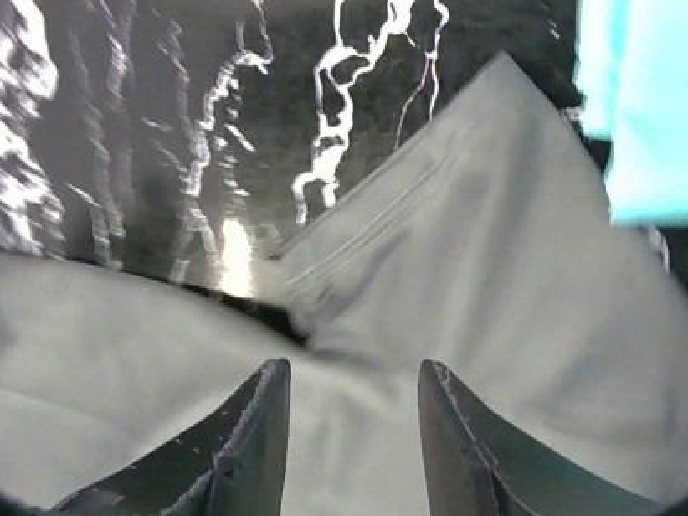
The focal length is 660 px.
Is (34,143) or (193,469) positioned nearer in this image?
(193,469)

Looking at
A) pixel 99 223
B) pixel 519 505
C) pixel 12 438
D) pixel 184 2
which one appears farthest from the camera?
pixel 12 438

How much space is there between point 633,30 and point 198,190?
8.33 inches

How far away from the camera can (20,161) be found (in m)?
0.394

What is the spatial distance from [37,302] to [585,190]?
328 mm

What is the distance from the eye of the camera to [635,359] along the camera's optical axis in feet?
0.817

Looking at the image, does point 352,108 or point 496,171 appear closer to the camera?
point 496,171

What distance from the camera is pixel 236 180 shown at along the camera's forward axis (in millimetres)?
323

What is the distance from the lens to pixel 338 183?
0.297 meters

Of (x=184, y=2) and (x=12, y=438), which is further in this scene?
(x=12, y=438)

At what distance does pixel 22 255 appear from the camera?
40.8 centimetres

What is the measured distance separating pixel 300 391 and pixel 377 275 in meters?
0.076

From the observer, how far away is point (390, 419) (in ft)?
1.002

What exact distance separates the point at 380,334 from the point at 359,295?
20 millimetres

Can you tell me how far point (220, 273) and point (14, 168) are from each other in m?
0.159

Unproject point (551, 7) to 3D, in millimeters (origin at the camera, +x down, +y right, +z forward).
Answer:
(-93, 77, 244)

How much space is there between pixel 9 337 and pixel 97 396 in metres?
0.082

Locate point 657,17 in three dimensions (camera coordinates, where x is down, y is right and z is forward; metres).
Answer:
(-0.077, 0.100, 0.209)

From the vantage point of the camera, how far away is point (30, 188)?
1.294ft

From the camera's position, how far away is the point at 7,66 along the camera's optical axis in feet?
1.264

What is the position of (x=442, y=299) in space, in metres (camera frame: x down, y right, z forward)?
(0.018, 0.043, 0.283)

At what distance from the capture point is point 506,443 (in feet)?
0.300

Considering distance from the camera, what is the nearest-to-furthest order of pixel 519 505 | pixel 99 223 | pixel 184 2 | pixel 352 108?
pixel 519 505, pixel 352 108, pixel 184 2, pixel 99 223
